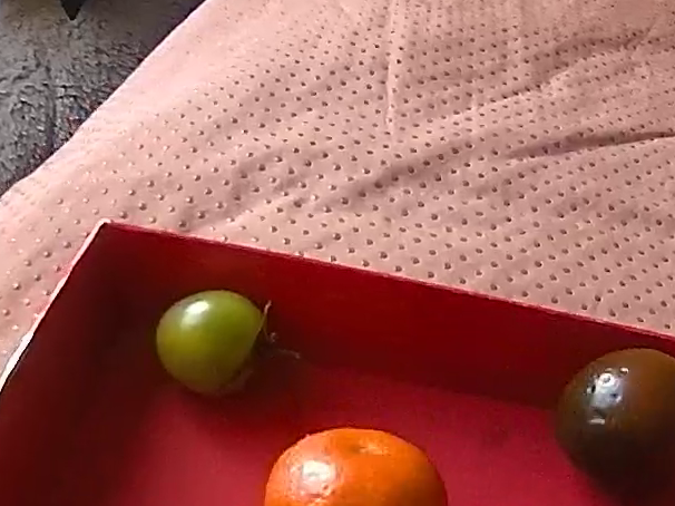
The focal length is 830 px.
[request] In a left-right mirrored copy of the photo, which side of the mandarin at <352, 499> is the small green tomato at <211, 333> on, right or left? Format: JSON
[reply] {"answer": "right"}
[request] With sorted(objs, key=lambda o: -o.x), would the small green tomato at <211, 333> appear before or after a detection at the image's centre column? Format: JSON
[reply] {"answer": "after"}
